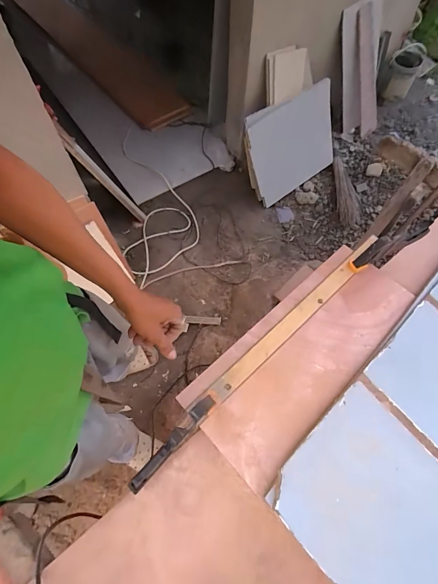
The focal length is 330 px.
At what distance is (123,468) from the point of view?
112.1 centimetres

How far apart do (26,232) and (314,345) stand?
0.56 metres

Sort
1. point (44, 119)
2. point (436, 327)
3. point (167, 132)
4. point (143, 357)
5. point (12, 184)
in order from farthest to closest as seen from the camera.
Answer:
1. point (167, 132)
2. point (143, 357)
3. point (44, 119)
4. point (436, 327)
5. point (12, 184)

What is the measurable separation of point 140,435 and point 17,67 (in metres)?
1.13

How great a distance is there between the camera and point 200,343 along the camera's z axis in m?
1.34

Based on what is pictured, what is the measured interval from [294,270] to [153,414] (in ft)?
2.71

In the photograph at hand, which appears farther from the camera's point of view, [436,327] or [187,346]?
[187,346]

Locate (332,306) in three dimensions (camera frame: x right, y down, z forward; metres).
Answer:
(0.250, 0.030, 0.722)

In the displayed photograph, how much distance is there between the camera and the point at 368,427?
582 mm

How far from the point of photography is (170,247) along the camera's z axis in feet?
5.03

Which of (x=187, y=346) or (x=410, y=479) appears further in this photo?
(x=187, y=346)

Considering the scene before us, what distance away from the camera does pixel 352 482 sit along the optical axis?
0.55m

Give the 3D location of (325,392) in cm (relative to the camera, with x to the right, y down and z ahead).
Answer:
(20.9, 19.7, 64.7)

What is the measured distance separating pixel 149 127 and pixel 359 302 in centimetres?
163.9

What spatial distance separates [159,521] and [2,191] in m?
0.56

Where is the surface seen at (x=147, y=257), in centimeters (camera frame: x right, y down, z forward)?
(-33.3, -16.5, 150.8)

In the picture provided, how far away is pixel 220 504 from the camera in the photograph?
57.8 centimetres

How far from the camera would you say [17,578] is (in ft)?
1.78

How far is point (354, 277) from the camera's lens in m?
0.75

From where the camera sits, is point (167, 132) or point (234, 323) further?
point (167, 132)

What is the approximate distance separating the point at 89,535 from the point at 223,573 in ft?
0.74

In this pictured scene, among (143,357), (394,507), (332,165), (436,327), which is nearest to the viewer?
(394,507)

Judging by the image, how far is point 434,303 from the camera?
684mm
